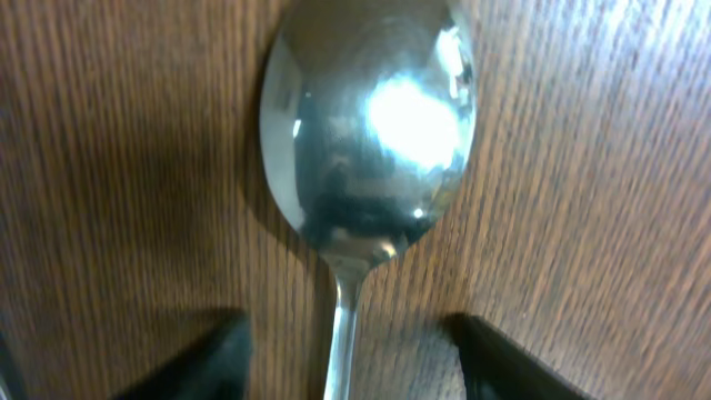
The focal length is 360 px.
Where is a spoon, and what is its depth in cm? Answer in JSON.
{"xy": [369, 107], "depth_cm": 7.4}
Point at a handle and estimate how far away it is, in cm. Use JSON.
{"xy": [349, 282], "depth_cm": 8.9}
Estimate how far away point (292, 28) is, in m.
0.07
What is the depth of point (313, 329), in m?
0.10
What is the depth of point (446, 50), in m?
0.07
